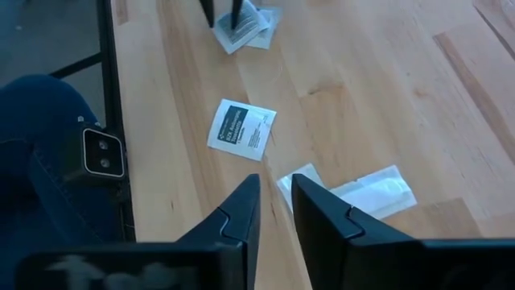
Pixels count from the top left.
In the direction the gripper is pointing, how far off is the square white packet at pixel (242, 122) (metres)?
approximately 0.148 m
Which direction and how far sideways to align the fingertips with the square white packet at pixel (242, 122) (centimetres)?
left by 2.4 cm
